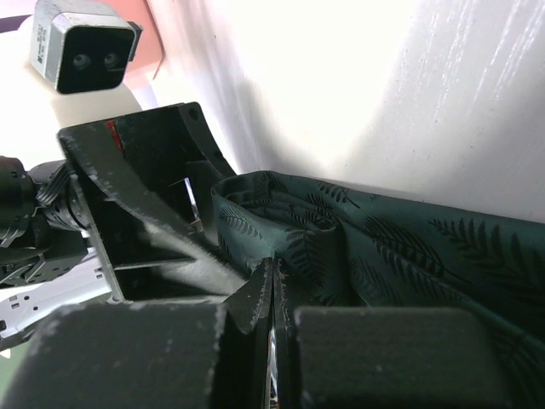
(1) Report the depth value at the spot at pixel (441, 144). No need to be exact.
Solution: Approximately 8 cm.
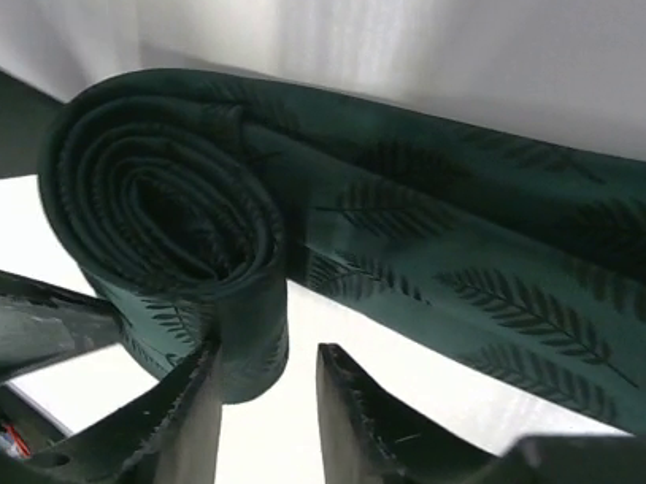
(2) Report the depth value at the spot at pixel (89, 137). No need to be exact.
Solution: Approximately 17 cm.
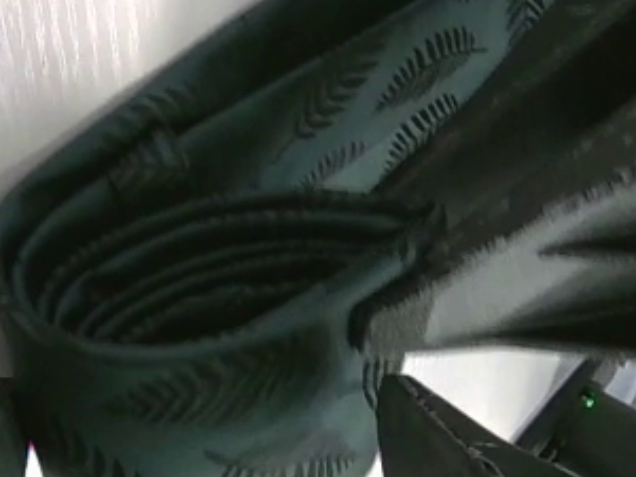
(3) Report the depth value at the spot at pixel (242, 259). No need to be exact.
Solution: Approximately 14 cm.
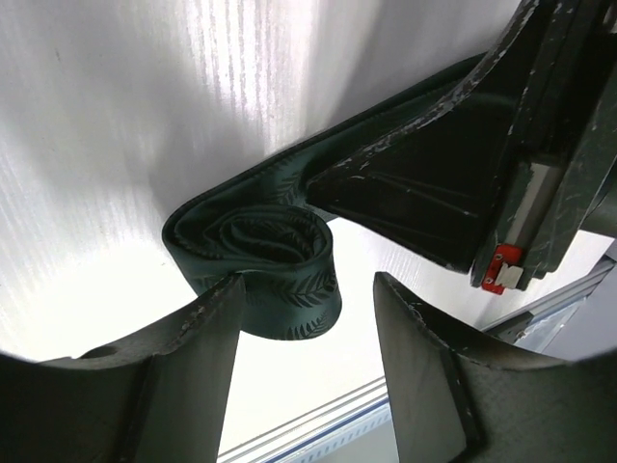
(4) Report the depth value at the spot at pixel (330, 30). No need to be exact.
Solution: Approximately 14 cm.
